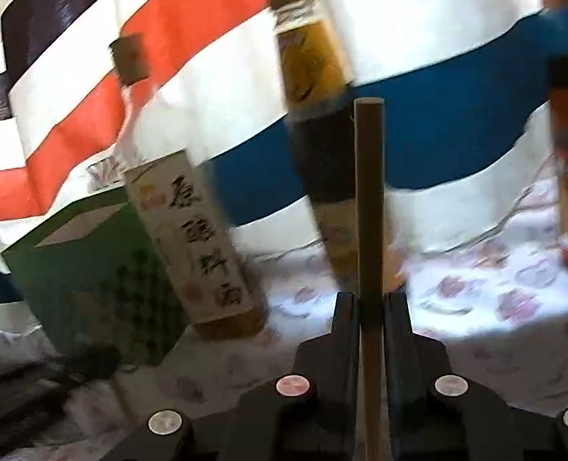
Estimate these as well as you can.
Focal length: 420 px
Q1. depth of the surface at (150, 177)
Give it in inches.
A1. Roughly 11.7 inches.

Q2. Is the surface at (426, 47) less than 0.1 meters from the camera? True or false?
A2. False.

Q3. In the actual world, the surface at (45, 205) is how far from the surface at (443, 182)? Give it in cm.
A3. Roughly 44.2 centimeters.

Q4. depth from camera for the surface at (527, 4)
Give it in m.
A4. Roughly 0.207 meters.

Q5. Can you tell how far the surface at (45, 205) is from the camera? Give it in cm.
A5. Roughly 44.4 centimeters.

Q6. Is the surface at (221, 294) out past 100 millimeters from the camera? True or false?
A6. True.

